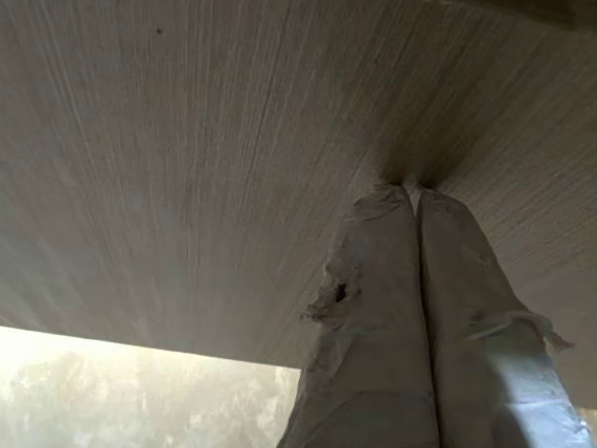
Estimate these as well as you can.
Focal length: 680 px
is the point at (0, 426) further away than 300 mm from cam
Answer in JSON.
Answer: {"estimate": true}
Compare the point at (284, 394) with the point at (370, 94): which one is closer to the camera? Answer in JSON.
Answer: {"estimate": "point at (370, 94)"}
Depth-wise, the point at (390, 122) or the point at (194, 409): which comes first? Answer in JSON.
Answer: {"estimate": "point at (390, 122)"}
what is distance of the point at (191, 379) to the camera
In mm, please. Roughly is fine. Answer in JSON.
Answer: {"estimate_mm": 493}
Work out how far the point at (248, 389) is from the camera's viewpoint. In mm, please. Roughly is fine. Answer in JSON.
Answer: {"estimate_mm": 497}
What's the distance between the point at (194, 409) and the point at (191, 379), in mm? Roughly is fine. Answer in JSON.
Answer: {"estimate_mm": 22}
